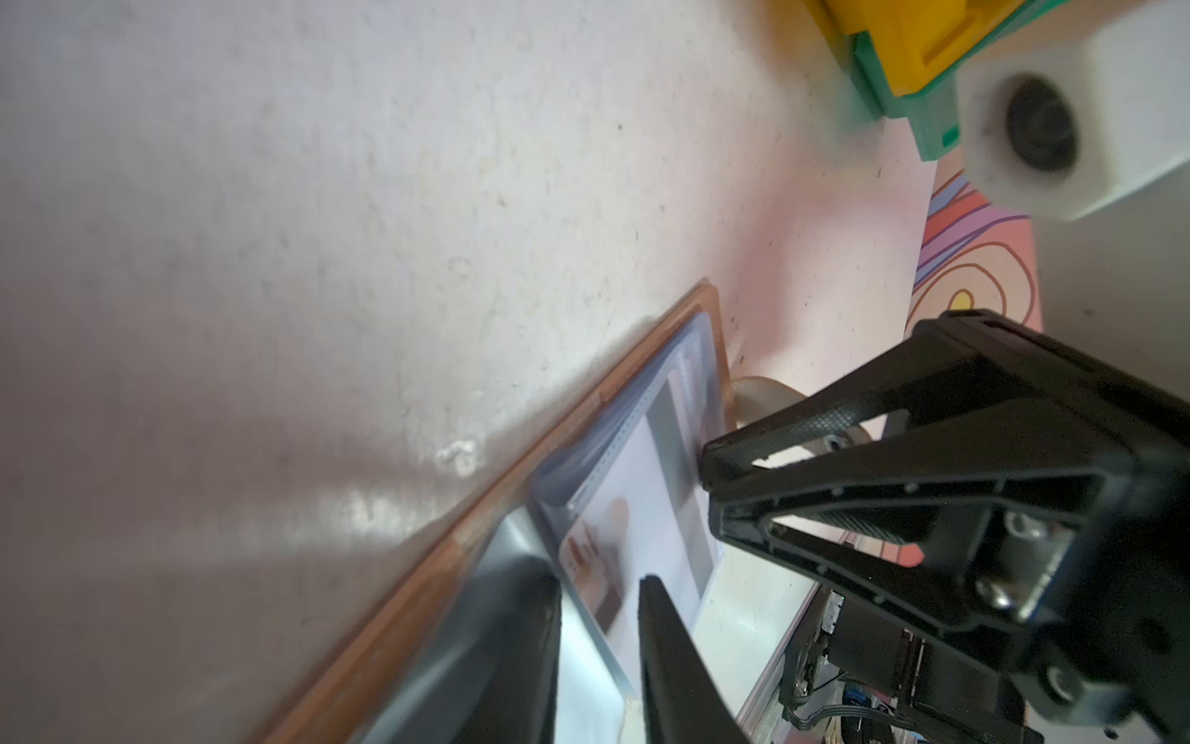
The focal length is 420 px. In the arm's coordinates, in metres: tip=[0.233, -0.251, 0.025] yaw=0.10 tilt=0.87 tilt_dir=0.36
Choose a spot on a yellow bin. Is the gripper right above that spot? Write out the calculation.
Yellow bin: pixel (923, 32)
Spot straight below the gripper: (576, 586)
Gap right in the picture: about 0.134 m
Gap up in the picture: about 0.138 m
Picture right, in the arm's axes = (cos(yaw), sin(yaw)) = (cos(0.10), sin(0.10)) = (0.995, 0.100)
Picture up, in the arm's axes = (-sin(yaw), cos(yaw)) = (-0.100, 0.995)
Move = gap right * picture right + gap up * picture up = 0.134 * (0.995, 0.100) + 0.138 * (-0.100, 0.995) = (0.120, 0.151) m
New position = tip + move = (0.233, -0.251) + (0.120, 0.151) = (0.353, -0.100) m
Distance to move = sqrt(0.120^2 + 0.151^2) = 0.193 m
Lined up (within 0.02 m)? 0.193 >= 0.02, so no
